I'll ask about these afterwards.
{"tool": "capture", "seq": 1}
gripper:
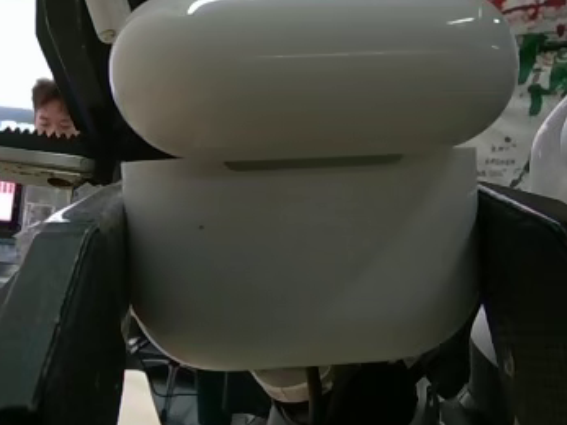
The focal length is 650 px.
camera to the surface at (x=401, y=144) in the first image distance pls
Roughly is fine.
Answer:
Approx. 86 mm
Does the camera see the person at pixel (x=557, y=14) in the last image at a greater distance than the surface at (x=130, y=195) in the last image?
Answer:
Yes
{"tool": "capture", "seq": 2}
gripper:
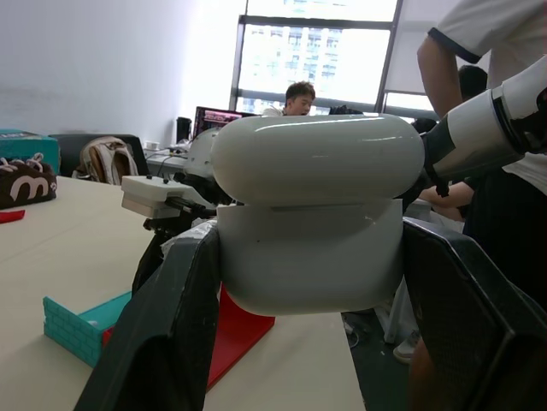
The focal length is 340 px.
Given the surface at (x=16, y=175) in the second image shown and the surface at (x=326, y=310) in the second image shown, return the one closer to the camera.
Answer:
The surface at (x=326, y=310) in the second image shown
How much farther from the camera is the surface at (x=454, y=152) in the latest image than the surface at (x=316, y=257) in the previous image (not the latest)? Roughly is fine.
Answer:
231 mm
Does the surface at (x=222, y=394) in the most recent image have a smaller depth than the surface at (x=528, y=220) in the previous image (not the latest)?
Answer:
No
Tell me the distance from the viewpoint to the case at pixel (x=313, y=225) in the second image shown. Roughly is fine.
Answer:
Approx. 89 mm
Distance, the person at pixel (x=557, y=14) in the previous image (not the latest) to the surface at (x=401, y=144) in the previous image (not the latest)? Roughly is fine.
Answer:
Approx. 819 mm
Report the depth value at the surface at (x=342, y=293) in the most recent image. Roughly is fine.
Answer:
Approx. 88 mm
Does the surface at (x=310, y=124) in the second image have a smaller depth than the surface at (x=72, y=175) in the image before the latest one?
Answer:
Yes
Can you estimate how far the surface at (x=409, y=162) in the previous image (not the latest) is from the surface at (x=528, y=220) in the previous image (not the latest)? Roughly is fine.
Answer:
Approx. 17 mm
